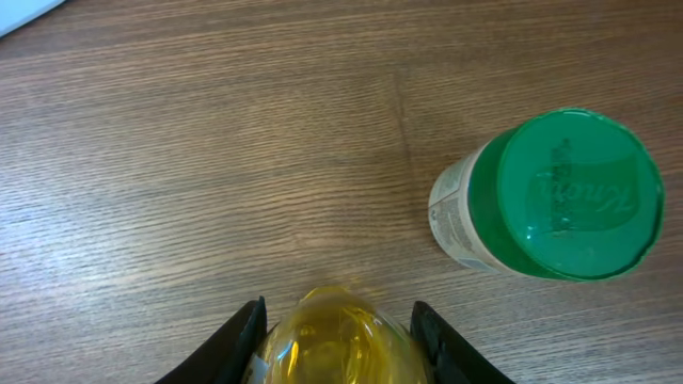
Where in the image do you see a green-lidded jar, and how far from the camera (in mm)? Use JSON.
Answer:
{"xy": [560, 192], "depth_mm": 127}

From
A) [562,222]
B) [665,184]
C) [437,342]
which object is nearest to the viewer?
[437,342]

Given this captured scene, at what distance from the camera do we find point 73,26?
21.6 cm

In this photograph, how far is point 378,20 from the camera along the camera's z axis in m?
0.23

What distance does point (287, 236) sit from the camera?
20.2 centimetres

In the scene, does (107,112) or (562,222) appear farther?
(107,112)

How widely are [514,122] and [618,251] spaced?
0.390ft

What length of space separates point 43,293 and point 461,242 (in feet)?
0.74

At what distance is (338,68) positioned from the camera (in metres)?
0.22

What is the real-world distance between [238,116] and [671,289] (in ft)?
0.94

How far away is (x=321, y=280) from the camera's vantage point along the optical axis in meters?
0.20

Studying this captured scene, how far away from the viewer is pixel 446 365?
6.6 cm

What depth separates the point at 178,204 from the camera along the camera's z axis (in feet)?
0.66

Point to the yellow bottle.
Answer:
(332, 333)

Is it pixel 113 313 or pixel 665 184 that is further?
pixel 665 184

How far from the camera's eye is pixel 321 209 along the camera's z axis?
0.21 meters

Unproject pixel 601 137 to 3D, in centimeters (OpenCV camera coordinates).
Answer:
(10.1, -2.1, 13.1)

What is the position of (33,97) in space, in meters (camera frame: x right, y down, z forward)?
(-0.184, -0.057, 0.207)

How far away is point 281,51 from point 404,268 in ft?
0.51
